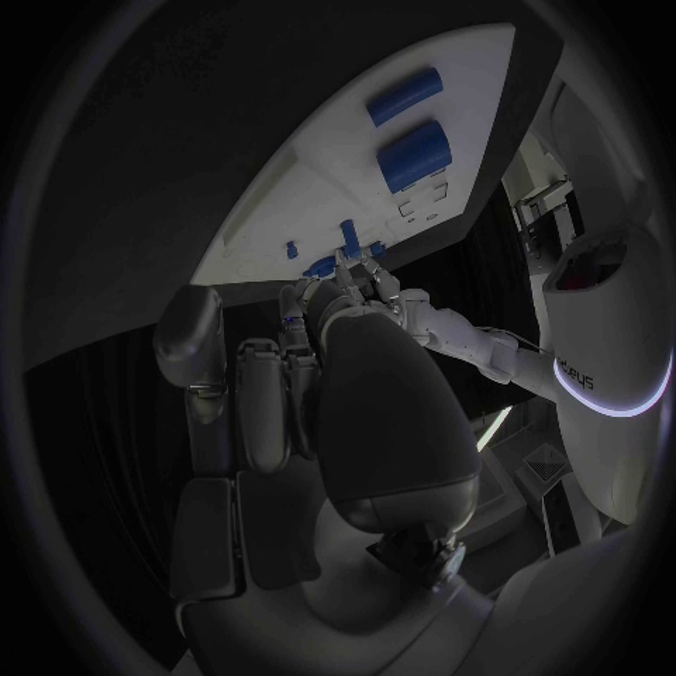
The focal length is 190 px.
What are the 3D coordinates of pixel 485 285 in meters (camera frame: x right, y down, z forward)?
(1.195, -0.327, 1.190)

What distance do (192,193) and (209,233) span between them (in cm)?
5.0

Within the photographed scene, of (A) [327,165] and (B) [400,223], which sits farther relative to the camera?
(B) [400,223]

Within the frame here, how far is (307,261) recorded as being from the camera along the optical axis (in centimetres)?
32.4

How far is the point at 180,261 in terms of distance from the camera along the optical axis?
0.158 m

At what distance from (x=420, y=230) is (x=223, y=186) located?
38.8 centimetres

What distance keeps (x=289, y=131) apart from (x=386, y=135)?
0.244 feet

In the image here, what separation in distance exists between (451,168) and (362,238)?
0.556 feet

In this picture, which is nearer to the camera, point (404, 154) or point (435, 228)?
point (404, 154)

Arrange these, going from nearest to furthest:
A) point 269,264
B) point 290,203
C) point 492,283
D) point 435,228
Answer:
1. point 290,203
2. point 269,264
3. point 435,228
4. point 492,283

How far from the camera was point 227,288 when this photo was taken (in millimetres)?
297

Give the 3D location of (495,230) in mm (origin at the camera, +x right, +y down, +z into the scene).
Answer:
(1213, -642, 1027)

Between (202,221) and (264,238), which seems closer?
(202,221)

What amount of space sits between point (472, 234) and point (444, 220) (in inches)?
46.96

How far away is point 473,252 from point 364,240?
137.8 cm

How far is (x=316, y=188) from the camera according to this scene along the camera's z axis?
0.435 feet

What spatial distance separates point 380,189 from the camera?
187 mm

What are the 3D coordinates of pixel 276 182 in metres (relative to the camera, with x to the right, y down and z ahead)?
(-0.039, -0.084, 0.110)

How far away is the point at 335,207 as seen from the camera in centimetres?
17.4

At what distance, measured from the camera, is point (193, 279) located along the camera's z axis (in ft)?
0.647

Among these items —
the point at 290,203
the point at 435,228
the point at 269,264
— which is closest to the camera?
the point at 290,203

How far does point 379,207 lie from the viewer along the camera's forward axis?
226 mm

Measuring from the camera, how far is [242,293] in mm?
362
